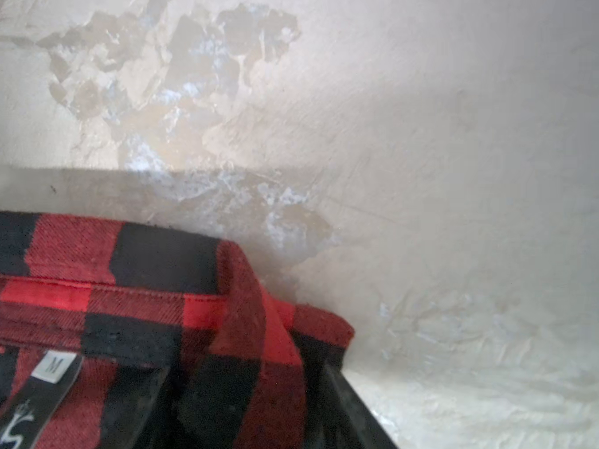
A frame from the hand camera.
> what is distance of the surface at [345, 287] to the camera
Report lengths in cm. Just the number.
12.8
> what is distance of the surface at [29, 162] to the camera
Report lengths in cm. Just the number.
13.2
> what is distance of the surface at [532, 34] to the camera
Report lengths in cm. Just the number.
12.9
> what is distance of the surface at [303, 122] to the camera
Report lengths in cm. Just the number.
13.0
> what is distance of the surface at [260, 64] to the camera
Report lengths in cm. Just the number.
13.1
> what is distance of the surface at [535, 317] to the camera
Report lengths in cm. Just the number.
12.7
